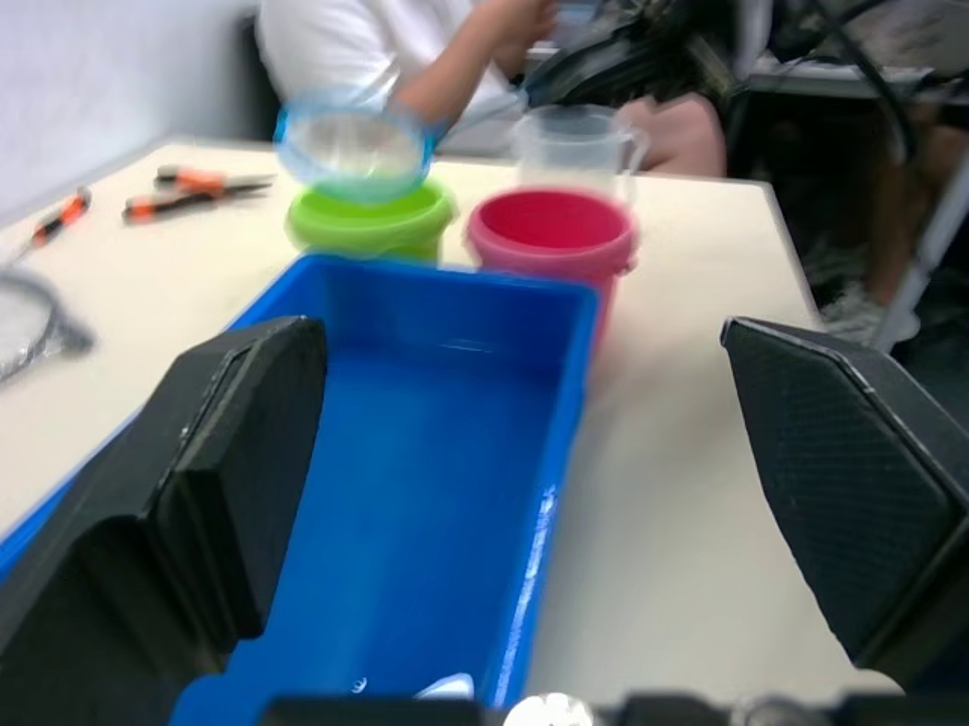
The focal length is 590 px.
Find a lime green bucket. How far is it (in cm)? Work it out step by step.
Location: (405, 227)
Edge pixels: (289, 213), (448, 223)
Span in pixels = √((448 − 289)² + (223 − 213)²) = 159 px
True span ≈ 10.4 cm
Depth = focal length × true span ÷ span in pixels = 590 × 10.4 ÷ 159 = 38.6 cm
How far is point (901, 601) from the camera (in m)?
0.060
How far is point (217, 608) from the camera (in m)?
0.064
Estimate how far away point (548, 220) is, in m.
0.398
